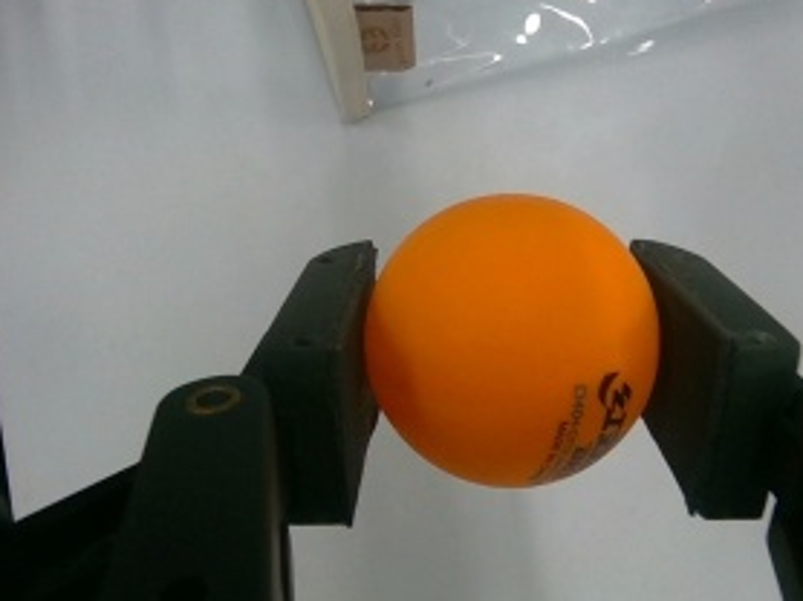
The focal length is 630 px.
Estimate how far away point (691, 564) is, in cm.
21.6
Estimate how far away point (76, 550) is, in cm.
6.6
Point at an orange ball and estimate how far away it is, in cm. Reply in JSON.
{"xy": [512, 319], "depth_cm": 8.3}
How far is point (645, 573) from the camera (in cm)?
21.7
